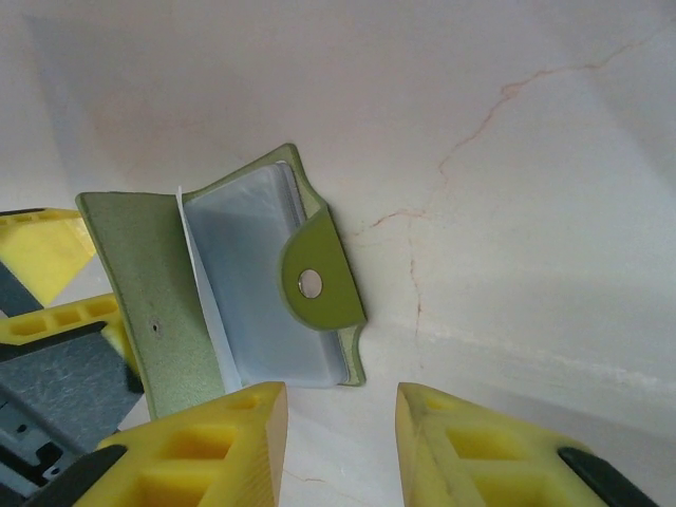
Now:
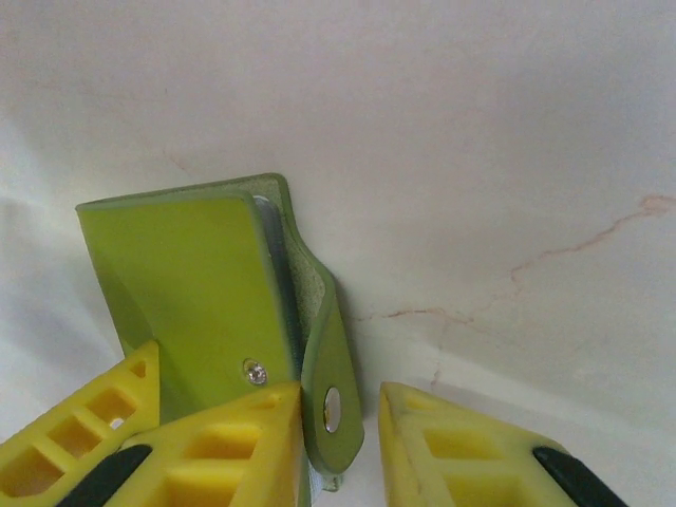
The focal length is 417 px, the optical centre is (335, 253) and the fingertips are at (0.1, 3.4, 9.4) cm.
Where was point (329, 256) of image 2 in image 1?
[326, 191]
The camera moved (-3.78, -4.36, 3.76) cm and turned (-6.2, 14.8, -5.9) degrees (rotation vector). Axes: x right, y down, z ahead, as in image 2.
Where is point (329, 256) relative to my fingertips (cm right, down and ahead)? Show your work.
Match in image 1: (326, 191)
Lens distortion: small
Corrected for the turn = (326, 191) rotated by (6.2, -14.8, 5.9) degrees = (223, 134)
Parallax in y = 134 - 256 = -122 px
Pixels from centre = 134 - 253 = -119 px
Depth = (focal length · move down - pixels from centre · move ahead) / parallax = (417 · (-4.36) - (-119) · 3.76) / (-122) = (-1818.12 - (-447.44)) / (-122) = -1370.68 / (-122) = 11.2 cm
Right of the camera = (x - centre x) · depth / focal length = (329 - 335) · 11.2 / 417 = -0.2 cm
Down from the camera = (y - centre y) · depth / focal length = (256 - 253) · 11.2 / 417 = 0.1 cm
Offset = (right, down, depth) - fingertips = (-0.2, 0.1, 11.2) - (0.1, 3.4, 9.4) = (-0.3, -3.3, 1.8) cm
Would the fingertips close on that exact spot? no
